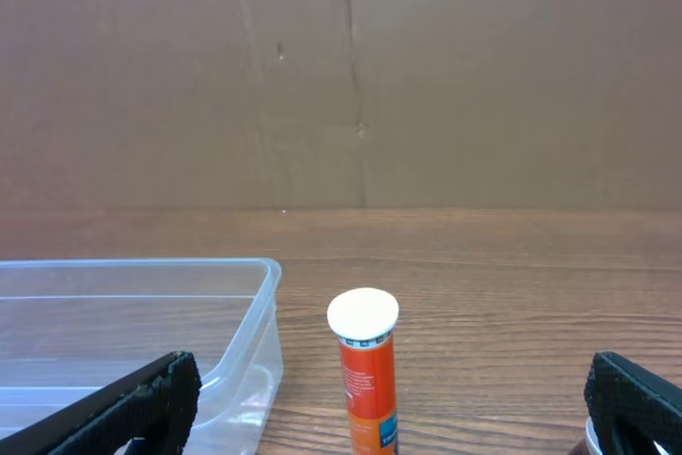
From the camera's view, is my hand to the left of the container at column 89, row 316? Answer in JSON.
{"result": false}
Which way across the photo must the container at column 89, row 316 be dragged so that it reaches the white cap at column 363, row 310? Answer right or left. Answer in JSON.
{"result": "right"}
The white cap at column 363, row 310 is fixed. To meet it, should the container at column 89, row 316 go farther from the camera or closer to the camera? Reply with one of those two words. Answer in JSON.
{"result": "closer"}
